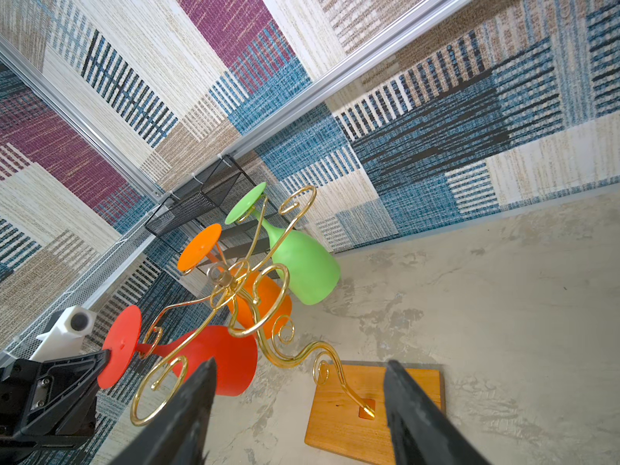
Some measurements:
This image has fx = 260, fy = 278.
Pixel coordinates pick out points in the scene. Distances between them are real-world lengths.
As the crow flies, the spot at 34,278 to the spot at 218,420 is 54 centimetres.
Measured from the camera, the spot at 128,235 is 74 centimetres away.
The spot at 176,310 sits 83 centimetres from the camera.
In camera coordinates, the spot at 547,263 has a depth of 42 centimetres.
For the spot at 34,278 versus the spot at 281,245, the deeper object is the spot at 34,278.
